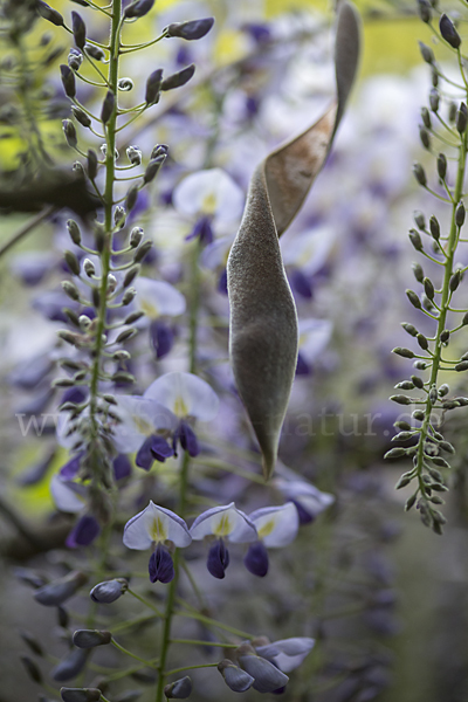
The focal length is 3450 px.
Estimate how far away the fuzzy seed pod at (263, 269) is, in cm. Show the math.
Edges: (359, 14), (266, 476)
True size ≈ 14.0 cm
Size in pixels = √((359 − 266)² + (476 − 14)²) = 471 px
Distance = focal length × true size / size in pixels = 3450 × 14.0 / 471 = 102.5 cm
